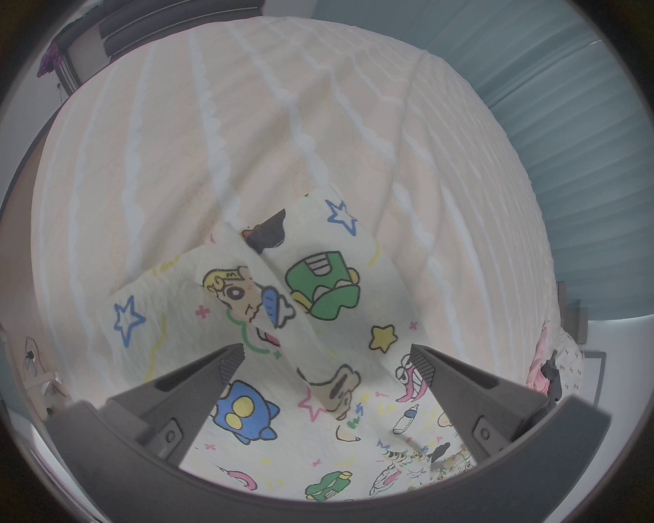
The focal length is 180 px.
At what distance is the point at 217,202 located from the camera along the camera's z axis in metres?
0.108

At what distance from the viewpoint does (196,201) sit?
103 millimetres

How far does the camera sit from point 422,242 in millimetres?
161

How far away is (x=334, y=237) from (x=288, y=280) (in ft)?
0.134

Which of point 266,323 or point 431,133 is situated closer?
point 266,323

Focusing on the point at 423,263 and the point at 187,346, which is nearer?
the point at 187,346

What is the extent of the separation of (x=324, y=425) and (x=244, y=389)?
0.060 m

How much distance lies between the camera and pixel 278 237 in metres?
0.109

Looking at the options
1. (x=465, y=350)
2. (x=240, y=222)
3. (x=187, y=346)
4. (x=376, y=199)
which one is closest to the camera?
(x=187, y=346)

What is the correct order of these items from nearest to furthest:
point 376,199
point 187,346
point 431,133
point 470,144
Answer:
point 187,346, point 376,199, point 431,133, point 470,144

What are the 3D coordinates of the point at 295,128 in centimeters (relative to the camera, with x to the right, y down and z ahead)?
(-2.7, -12.1, 13.5)

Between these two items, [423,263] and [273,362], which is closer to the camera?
[273,362]

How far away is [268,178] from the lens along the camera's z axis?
0.400 feet

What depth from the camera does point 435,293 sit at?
0.160 m

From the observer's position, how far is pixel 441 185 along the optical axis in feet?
0.620

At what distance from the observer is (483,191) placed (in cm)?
23.6

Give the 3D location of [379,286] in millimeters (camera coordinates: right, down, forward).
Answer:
(38, 18, 121)

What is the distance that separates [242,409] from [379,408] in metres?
0.101

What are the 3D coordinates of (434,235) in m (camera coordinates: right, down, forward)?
(0.115, -0.028, 0.169)

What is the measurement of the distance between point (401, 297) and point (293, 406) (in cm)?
10.6

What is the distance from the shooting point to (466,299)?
0.178 meters

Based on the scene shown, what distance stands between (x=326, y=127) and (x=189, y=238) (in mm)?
154

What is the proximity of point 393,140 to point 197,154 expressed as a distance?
19.7cm
